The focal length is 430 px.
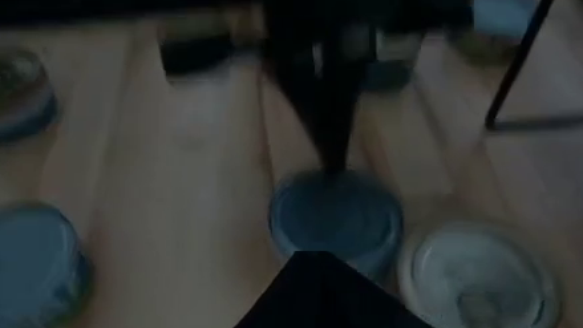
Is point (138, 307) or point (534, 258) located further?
point (138, 307)

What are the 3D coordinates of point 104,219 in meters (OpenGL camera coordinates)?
(-0.137, -0.041, -0.307)

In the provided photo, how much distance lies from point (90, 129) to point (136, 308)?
0.600 ft

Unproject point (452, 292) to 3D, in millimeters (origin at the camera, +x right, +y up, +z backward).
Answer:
(84, -68, -225)

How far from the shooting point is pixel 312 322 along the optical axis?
0.222ft

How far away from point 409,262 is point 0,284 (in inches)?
9.27

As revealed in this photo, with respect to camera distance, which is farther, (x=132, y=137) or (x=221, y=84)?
(x=221, y=84)

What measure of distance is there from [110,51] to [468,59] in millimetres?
365

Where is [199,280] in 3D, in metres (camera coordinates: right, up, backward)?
(-0.060, -0.076, -0.274)

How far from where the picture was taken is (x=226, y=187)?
327mm

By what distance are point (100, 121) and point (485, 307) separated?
1.091ft

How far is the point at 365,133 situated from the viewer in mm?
367

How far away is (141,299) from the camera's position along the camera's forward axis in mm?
264

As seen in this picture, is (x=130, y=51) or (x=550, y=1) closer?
(x=550, y=1)

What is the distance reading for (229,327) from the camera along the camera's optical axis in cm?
25.2

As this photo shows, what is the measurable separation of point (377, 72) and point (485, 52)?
0.121m

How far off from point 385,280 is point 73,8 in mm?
452

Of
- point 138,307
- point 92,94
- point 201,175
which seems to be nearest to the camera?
point 138,307

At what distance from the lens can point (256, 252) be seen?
0.288 metres

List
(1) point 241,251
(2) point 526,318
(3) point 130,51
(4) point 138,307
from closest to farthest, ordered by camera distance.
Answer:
(2) point 526,318 < (4) point 138,307 < (1) point 241,251 < (3) point 130,51

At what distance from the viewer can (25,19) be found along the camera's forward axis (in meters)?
0.488

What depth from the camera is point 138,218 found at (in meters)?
0.308

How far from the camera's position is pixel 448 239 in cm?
24.8
